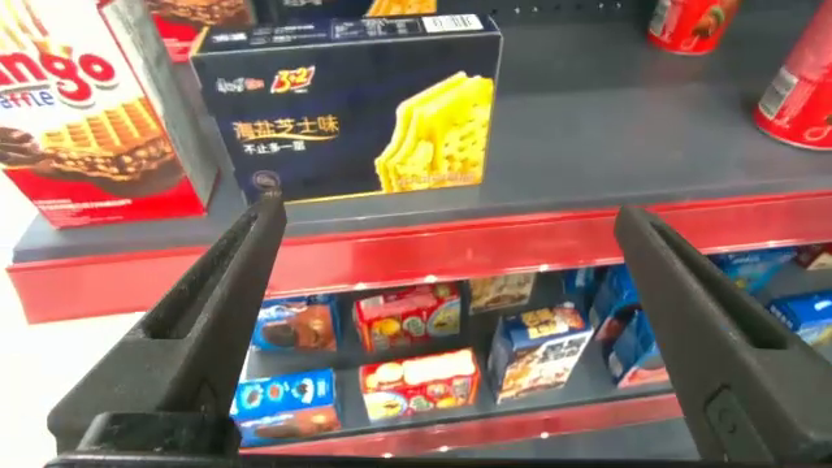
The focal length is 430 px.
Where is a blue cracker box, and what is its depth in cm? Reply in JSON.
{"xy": [358, 111], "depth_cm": 23.1}
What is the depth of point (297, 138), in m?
0.24
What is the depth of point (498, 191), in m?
0.28
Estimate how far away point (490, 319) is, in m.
0.63
